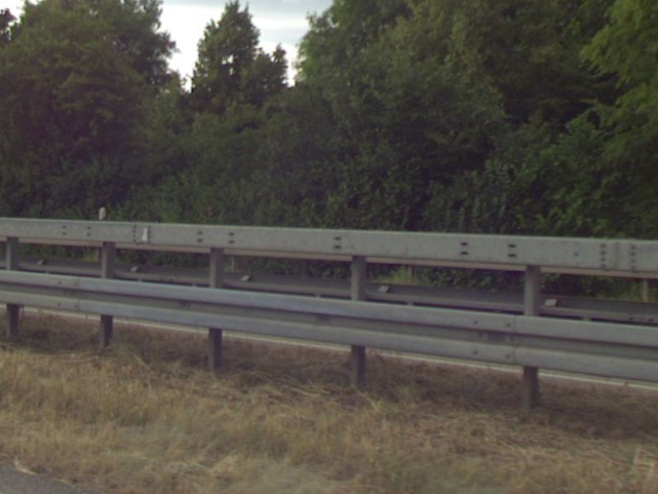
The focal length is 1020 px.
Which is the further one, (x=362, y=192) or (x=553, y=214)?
(x=362, y=192)

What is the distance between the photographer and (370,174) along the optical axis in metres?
23.0

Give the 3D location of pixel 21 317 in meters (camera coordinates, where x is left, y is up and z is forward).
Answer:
(3.09, -0.71, 10.03)

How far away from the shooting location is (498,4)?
32077 mm

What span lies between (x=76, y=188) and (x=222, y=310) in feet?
65.1

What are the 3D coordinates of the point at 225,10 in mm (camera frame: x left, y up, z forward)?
(3985, 8836, 38886)

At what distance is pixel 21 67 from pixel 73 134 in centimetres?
609

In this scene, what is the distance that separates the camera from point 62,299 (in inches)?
358

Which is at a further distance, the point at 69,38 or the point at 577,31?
the point at 577,31

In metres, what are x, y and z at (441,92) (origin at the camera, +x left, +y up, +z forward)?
(-2.41, 3.30, 23.05)

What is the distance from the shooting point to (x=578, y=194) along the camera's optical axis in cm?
2152

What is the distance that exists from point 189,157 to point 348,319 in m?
19.4

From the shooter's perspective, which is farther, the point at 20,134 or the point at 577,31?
the point at 577,31

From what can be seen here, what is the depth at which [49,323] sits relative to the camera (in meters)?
11.1

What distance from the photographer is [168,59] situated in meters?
51.0

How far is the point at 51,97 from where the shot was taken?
2644cm

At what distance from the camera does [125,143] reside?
27.7m

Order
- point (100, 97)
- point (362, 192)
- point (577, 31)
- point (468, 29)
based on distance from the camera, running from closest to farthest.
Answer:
point (362, 192)
point (100, 97)
point (468, 29)
point (577, 31)

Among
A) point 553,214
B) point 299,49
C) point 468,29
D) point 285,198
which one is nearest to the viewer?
point 553,214

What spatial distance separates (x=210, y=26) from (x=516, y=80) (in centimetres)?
1305

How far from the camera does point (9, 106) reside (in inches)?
1039

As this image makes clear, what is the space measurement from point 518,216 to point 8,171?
1471 cm

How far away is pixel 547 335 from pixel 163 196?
2024 cm
